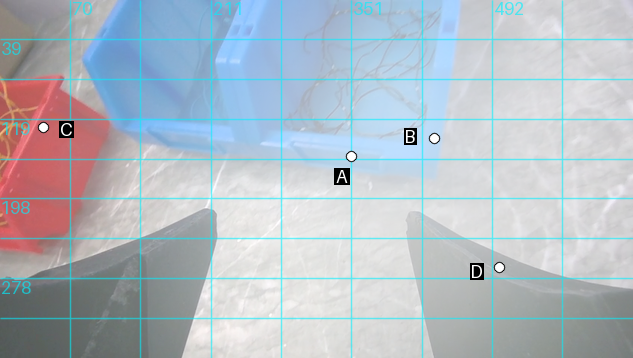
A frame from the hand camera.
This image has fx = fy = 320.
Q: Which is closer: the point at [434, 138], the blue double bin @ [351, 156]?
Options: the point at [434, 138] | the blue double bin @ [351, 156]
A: the point at [434, 138]
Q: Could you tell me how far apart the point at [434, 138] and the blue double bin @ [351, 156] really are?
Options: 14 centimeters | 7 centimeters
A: 7 centimeters
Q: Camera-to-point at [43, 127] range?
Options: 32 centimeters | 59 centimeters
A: 32 centimeters
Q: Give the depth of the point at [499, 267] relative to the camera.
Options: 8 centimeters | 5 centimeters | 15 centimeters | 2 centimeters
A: 8 centimeters
